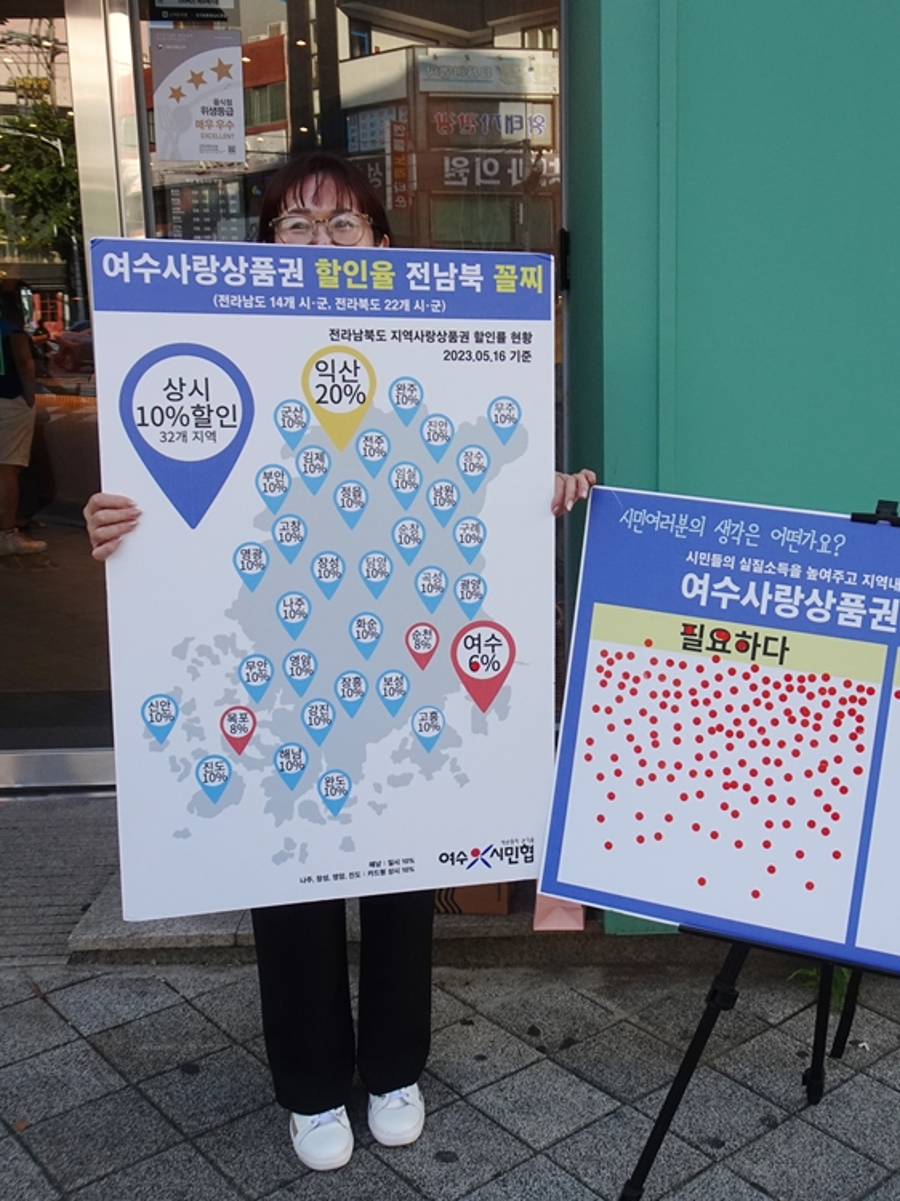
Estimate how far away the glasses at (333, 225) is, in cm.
160.1
